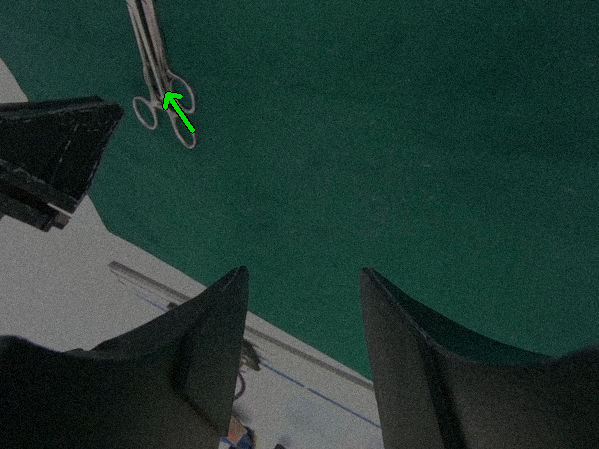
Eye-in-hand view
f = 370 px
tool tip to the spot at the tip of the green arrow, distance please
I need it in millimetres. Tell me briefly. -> Close to 197 mm.
